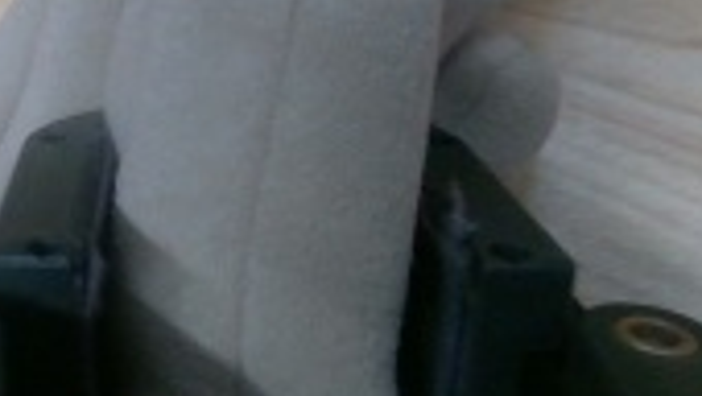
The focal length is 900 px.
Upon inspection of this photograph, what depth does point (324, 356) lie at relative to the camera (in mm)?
79

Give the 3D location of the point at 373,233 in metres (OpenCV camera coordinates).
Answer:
(0.002, 0.003, 0.080)

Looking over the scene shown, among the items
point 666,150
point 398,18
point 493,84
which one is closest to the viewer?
point 398,18

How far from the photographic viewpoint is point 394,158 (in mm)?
80

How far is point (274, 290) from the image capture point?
0.078m

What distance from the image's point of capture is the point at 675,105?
0.124 meters

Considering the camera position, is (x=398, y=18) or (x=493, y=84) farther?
(x=493, y=84)

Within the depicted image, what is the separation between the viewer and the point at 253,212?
0.078 metres

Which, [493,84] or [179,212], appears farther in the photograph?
[493,84]

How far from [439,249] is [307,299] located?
1.2cm

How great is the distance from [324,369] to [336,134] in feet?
0.066

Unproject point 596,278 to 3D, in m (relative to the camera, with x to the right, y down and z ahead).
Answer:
(0.029, 0.010, 0.119)

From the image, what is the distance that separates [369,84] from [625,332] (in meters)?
0.028

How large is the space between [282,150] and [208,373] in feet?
0.067

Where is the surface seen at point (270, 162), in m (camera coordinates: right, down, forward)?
(-0.007, -0.003, 0.078)

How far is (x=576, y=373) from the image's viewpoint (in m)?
0.073

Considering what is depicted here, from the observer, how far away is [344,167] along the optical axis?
0.258ft

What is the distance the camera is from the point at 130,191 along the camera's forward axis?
8.2cm

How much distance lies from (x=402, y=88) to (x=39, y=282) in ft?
0.114

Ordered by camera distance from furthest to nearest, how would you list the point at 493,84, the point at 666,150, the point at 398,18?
the point at 666,150
the point at 493,84
the point at 398,18

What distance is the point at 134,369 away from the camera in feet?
0.261

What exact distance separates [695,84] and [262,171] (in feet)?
0.228
